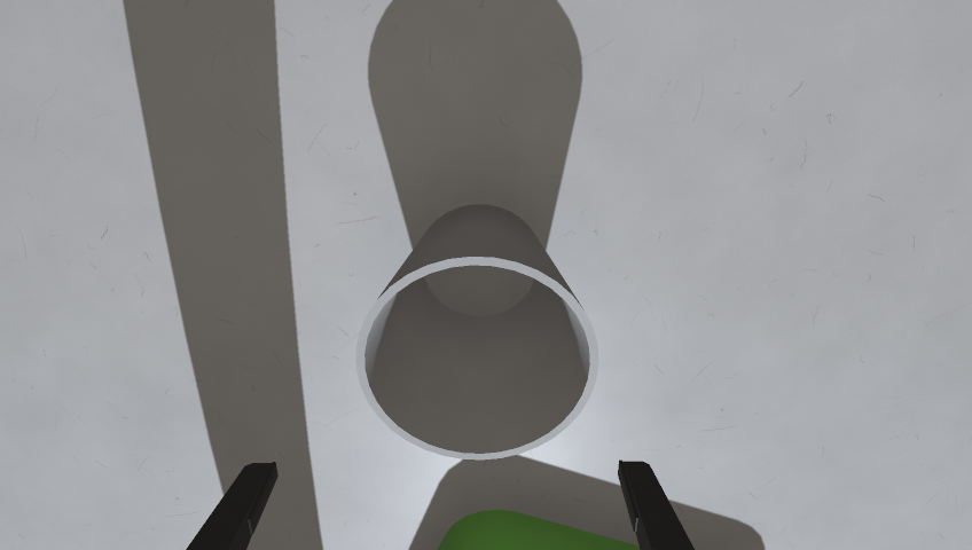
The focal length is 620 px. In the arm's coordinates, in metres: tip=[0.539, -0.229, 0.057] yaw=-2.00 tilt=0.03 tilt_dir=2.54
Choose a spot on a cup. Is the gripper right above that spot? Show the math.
Cup: pixel (477, 340)
Where the gripper would land: (464, 260)
Offset right in the image ≈ 0.006 m
Offset up in the image ≈ -0.032 m
Image right, in the arm's axes = (cos(yaw), sin(yaw)) = (cos(-2.00), sin(-2.00)) = (-0.416, -0.909)
Image up, in the arm's axes = (-sin(yaw), cos(yaw)) = (0.909, -0.416)
Move = offset right × image right + offset up × image up = 0.006 × (-0.416, -0.909) + (-0.032) × (0.909, -0.416) = (-0.032, 0.008) m
New position = tip + move = (0.539, -0.229) + (-0.032, 0.008) = (0.507, -0.221) m
Length of the move = √((-0.032)² + 0.008²) = 0.033 m
Lined up (within 0.02 m)? 0.033 ≥ 0.02, so no
